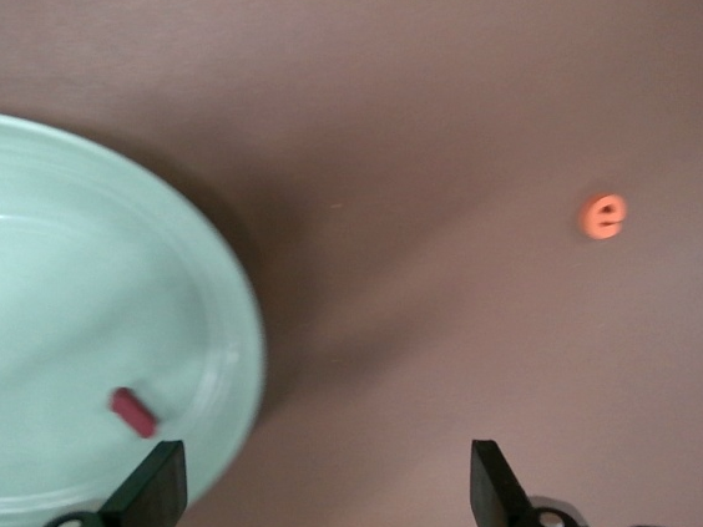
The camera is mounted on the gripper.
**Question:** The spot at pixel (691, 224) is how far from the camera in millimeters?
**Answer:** 306

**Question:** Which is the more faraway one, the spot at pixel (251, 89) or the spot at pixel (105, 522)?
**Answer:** spot at pixel (251, 89)

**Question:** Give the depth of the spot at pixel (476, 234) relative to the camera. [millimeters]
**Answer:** 259

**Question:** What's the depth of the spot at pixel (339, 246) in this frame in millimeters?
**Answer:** 237

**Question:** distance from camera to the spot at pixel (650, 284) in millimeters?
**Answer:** 311

